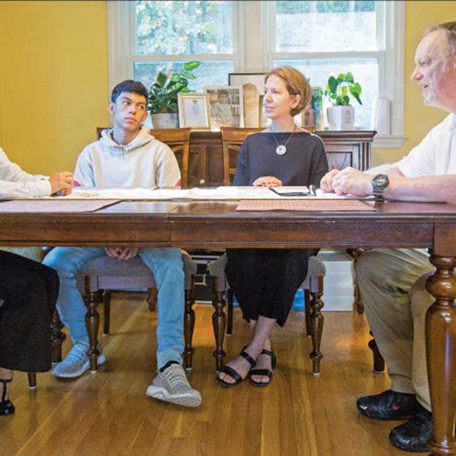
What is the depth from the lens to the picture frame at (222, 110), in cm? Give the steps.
Edges: (224, 86), (224, 127)
Physical span parallel to the image plane ~ 24.4 cm
Span in the image = 127 - 86 = 41 px
Focal length ~ 660 px
Distance from the camera = focal length * physical span / span in the image = 660 * 24.4 / 41 = 392.8 cm
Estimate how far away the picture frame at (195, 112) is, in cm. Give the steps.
Edges: (193, 92), (193, 129)
Physical span parallel to the image plane ~ 21.5 cm
Span in the image = 129 - 92 = 37 px
Distance from the camera = focal length * physical span / span in the image = 660 * 21.5 / 37 = 383.5 cm
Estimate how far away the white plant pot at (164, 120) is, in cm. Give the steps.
Edges: (150, 121), (179, 120)
Physical span parallel to the image plane ~ 17.1 cm
Span in the image = sqrt((179 - 150)**2 + (121 - 120)**2) = 29 px
Distance from the camera = focal length * physical span / span in the image = 660 * 17.1 / 29 = 389.2 cm
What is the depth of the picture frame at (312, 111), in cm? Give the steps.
Edges: (313, 86), (312, 130)
Physical span parallel to the image plane ~ 26.4 cm
Span in the image = sqrt((313 - 312)**2 + (130 - 86)**2) = 44 px
Distance from the camera = focal length * physical span / span in the image = 660 * 26.4 / 44 = 396.0 cm
